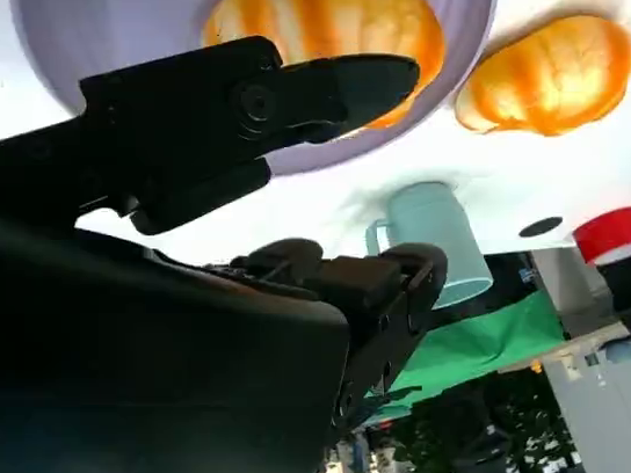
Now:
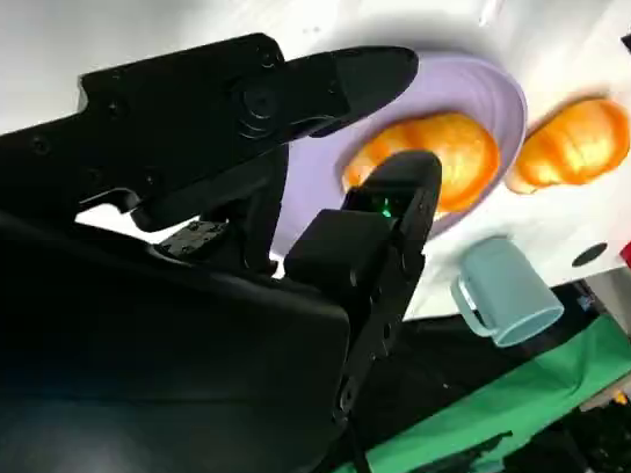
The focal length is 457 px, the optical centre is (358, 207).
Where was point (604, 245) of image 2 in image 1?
[559, 220]
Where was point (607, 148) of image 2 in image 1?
[595, 87]
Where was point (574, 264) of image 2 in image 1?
[521, 234]
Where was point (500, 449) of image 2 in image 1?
[408, 398]
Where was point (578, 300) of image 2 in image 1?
[519, 272]
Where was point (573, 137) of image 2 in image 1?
[555, 62]
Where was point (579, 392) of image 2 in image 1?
[496, 361]
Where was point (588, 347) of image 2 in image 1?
[517, 319]
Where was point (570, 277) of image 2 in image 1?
[512, 248]
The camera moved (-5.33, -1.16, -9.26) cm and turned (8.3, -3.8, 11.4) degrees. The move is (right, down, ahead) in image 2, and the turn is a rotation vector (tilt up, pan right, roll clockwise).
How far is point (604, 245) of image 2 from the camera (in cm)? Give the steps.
Same point in image 1: (559, 220)
Lens distortion: small
With the camera's turn undone = (559, 220) rotated by (-8.3, 3.8, -11.4) degrees = (603, 243)
Parallax in y = 243 - 245 = -2 px, too small to triangulate
Depth by eye ~ 64.2 cm
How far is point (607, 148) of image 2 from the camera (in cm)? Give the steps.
Same point in image 1: (595, 87)
Lens distortion: small
With the camera's turn undone = (595, 87) rotated by (-8.3, 3.8, -11.4) degrees = (603, 105)
Parallax in y = 105 - 148 = -43 px
Pixels from centre = 105 - 207 = -102 px
Depth = (focal length * move down - pixels from centre * move ahead) / parallax = (457 * (-1.16) - (-102) * (-9.26)) / (-43) = (-530.12 - 944.52) / (-43) = -1474.64 / (-43) = 34.3 cm
